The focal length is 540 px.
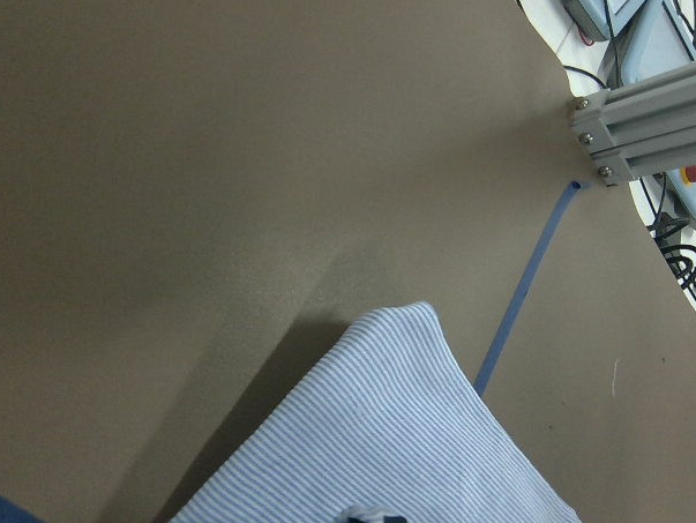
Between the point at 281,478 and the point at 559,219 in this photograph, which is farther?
the point at 559,219

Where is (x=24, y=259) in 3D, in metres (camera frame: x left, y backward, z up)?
(0.111, -0.183, 0.001)

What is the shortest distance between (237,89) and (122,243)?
0.087 meters

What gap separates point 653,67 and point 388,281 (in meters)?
0.622

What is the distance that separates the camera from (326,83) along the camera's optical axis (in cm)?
27.1

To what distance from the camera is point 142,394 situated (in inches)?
7.93

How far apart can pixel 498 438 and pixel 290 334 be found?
0.138m

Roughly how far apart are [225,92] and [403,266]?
4.96 inches

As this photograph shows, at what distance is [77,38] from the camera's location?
0.658ft

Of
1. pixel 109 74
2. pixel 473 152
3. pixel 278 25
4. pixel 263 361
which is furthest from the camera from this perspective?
pixel 473 152

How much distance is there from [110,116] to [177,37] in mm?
47

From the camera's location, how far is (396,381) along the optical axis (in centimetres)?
25.1

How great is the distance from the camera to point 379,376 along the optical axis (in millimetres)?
244

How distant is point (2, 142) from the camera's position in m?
0.182

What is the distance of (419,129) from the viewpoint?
1.012 ft

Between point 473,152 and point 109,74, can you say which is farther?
point 473,152

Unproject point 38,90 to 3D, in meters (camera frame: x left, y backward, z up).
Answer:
(0.111, -0.191, 0.061)

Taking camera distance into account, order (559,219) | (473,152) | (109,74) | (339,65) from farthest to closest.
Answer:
(559,219)
(473,152)
(339,65)
(109,74)

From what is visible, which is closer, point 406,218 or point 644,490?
point 406,218

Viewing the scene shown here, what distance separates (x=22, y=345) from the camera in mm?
180

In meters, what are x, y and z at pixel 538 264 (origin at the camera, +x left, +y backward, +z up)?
(-0.129, -0.364, -0.002)

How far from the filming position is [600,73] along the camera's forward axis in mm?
670

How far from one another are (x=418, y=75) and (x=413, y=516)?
236 mm
